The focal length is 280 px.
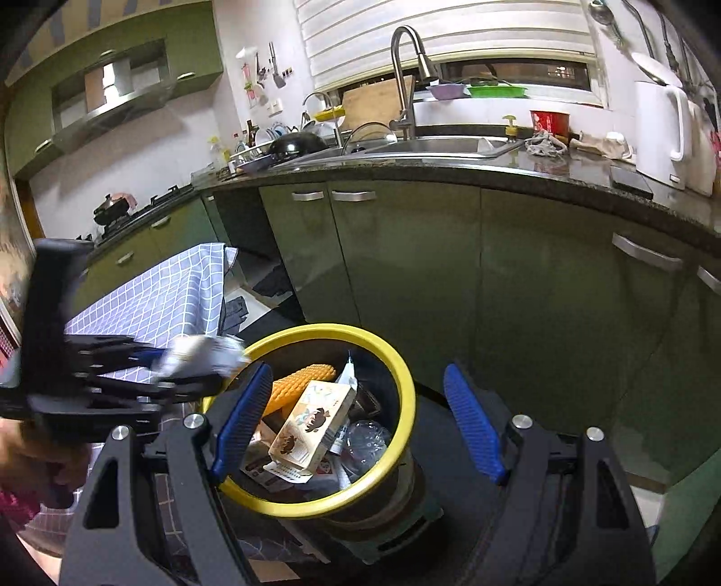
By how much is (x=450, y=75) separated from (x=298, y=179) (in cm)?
81.1

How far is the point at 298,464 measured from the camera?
21.3cm

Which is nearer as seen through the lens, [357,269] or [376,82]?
[357,269]

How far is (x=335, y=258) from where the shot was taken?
0.82 meters

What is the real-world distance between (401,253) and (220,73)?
207.2 centimetres

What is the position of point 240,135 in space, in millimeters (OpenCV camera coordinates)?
(-836, -1141, 1625)

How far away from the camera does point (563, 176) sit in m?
0.30

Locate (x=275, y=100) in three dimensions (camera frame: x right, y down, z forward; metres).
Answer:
(-0.509, -1.203, 1.364)

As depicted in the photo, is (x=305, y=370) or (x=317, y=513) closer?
(x=317, y=513)

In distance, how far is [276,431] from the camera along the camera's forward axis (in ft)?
0.95

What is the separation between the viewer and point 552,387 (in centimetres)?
49.1

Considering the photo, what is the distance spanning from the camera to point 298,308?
4.990ft

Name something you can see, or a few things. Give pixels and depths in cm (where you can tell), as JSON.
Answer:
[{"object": "corn cob", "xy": [300, 388], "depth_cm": 29.7}, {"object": "clear plastic bottle", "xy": [365, 440]}, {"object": "bin", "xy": [343, 329], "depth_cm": 32.8}, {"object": "grey checked cloth", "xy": [158, 302], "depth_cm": 40.0}, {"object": "sink", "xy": [433, 147]}, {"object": "small printed carton", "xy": [311, 419], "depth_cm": 25.2}]

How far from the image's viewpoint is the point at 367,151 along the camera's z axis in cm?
73.5

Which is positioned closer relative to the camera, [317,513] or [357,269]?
[317,513]

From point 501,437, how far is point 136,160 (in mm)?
2423

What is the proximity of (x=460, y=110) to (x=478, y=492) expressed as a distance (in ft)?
4.09

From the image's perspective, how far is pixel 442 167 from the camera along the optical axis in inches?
16.99
